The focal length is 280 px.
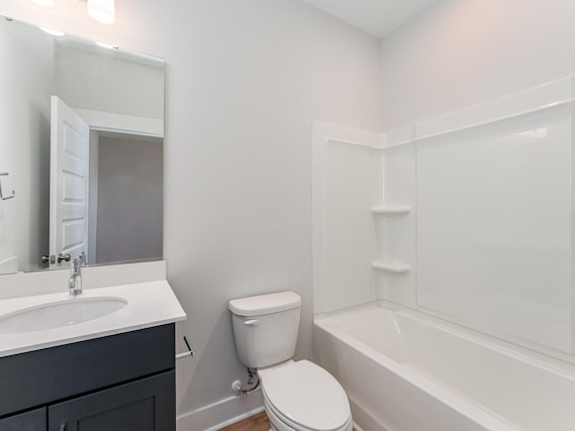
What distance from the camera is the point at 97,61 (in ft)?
4.37

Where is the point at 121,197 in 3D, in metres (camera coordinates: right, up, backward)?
(-0.83, 0.09, -1.40)

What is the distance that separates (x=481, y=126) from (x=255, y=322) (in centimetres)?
172

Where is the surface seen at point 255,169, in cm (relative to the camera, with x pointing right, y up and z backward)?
(-20, 29, -173)

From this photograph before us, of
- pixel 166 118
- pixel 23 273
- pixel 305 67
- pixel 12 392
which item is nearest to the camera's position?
pixel 12 392

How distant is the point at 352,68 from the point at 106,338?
7.38ft

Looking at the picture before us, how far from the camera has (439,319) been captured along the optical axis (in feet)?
6.24

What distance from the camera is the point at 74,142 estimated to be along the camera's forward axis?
1.31 m

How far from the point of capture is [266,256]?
178 centimetres

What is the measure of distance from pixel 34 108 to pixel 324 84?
166 cm

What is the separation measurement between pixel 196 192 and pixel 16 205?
2.46ft

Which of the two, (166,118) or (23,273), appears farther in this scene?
(166,118)

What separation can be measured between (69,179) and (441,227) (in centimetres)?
213

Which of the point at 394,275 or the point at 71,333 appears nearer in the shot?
the point at 71,333

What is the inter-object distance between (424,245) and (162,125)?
1832mm

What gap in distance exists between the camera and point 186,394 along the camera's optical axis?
153 cm

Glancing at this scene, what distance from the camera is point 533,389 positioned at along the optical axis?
4.60ft

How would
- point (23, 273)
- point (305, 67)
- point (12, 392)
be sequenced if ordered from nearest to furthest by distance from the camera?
point (12, 392) < point (23, 273) < point (305, 67)

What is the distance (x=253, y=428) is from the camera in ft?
5.31

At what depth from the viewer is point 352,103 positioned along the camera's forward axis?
7.09 feet

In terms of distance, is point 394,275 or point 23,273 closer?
point 23,273

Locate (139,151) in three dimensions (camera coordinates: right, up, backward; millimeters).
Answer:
(-750, 323, -1420)

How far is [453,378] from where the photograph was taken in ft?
5.62
